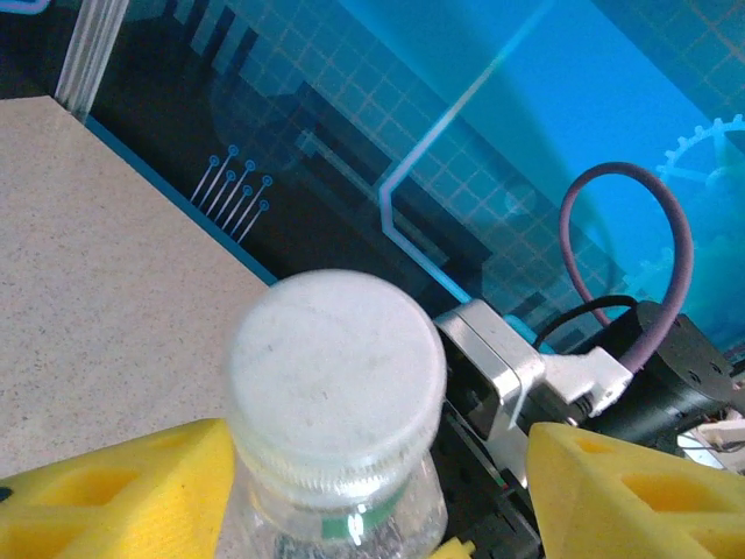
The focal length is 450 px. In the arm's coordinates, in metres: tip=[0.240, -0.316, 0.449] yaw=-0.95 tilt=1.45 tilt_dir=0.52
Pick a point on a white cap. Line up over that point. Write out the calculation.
White cap: at (338, 356)
Where the gripper would land: below the image
Offset right in the image ≈ -0.023 m
Offset up in the image ≈ -0.002 m
Image right, in the arm's axes = (cos(yaw), sin(yaw)) = (cos(-0.95), sin(-0.95)) = (0.582, -0.813)
Image up, in the arm's axes = (-sin(yaw), cos(yaw)) = (0.813, 0.582)
Move = offset right · image right + offset up · image up = -0.023 · (0.582, -0.813) + (-0.002) · (0.813, 0.582) = (-0.015, 0.018) m
Target = tip + move = (0.240, -0.316) + (-0.015, 0.018) = (0.225, -0.298) m
Length of the move = √((-0.015)² + 0.018²) = 0.023 m
Lined up already (within 0.02 m)? 0.023 ≥ 0.02, so no
